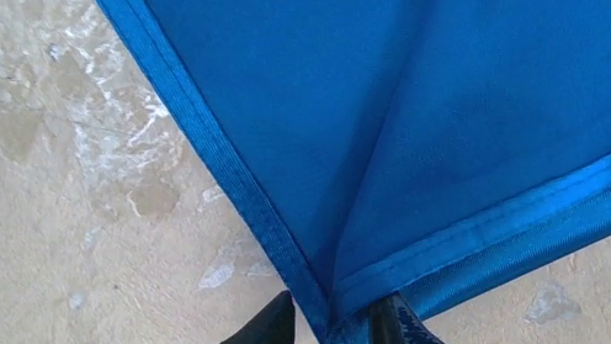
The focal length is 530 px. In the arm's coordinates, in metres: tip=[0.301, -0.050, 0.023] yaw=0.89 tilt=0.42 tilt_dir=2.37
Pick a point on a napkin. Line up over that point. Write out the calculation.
Napkin: pixel (527, 57)
Spot straight below the gripper: (339, 282)
Gap right in the image ≈ 0.049 m
Gap up in the image ≈ 0.064 m
Image right, in the arm's axes = (cos(yaw), sin(yaw)) = (cos(0.89), sin(0.89)) = (0.629, 0.777)
Image up, in the arm's axes = (-sin(yaw), cos(yaw)) = (-0.777, 0.629)
Move = gap right · image right + gap up · image up = 0.049 · (0.629, 0.777) + 0.064 · (-0.777, 0.629) = (-0.019, 0.078) m
Target = tip + move = (0.301, -0.050) + (-0.019, 0.078) = (0.282, 0.028) m
Distance to move = √((-0.019)² + 0.078²) = 0.080 m
Lined up before the move (within 0.02 m)? 0.080 ≥ 0.02, so no
